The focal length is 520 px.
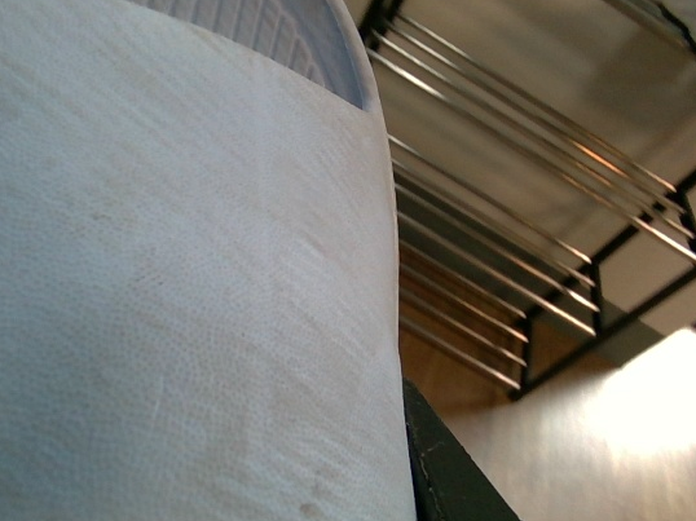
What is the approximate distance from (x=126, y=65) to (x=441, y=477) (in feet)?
0.218

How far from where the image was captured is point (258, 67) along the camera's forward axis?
7.4 centimetres

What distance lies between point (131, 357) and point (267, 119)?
36mm

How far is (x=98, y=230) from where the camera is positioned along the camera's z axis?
5.7 centimetres

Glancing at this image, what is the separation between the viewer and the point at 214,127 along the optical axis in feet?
0.216

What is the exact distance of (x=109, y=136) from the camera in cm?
6.0

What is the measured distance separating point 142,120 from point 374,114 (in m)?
0.041

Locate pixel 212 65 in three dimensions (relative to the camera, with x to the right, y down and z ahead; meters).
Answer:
(-0.018, -0.026, 0.069)

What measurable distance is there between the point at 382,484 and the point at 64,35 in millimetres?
68

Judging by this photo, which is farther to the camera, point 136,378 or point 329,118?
point 329,118

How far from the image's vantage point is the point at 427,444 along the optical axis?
7.2cm

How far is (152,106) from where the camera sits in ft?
0.207

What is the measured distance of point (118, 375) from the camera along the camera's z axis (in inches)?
2.14

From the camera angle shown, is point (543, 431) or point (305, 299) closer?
point (305, 299)

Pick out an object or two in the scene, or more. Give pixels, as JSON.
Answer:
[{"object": "shoe rack", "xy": [484, 221]}]

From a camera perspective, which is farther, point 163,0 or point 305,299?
point 163,0

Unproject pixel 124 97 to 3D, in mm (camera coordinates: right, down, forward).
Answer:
(-27, -20, 62)

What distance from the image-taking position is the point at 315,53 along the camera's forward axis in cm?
9.1
